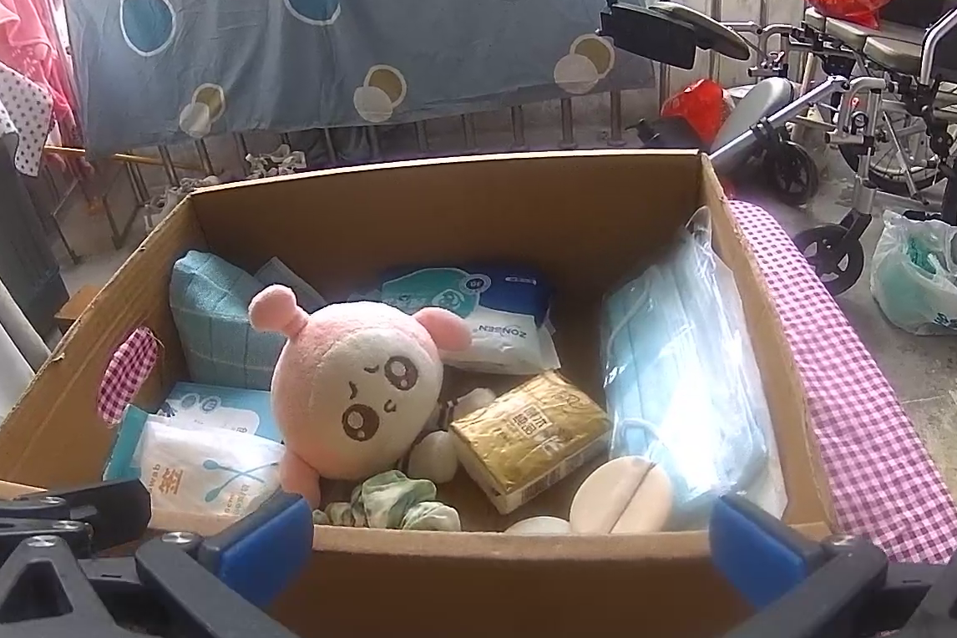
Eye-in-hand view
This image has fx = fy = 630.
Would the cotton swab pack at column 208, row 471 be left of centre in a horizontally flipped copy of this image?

no

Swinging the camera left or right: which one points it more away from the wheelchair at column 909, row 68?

left

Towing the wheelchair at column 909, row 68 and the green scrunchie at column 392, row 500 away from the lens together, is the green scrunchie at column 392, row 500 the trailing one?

yes

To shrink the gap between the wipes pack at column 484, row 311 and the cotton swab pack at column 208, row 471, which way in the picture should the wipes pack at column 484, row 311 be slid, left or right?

left

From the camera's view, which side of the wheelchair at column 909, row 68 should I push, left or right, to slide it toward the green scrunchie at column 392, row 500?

right

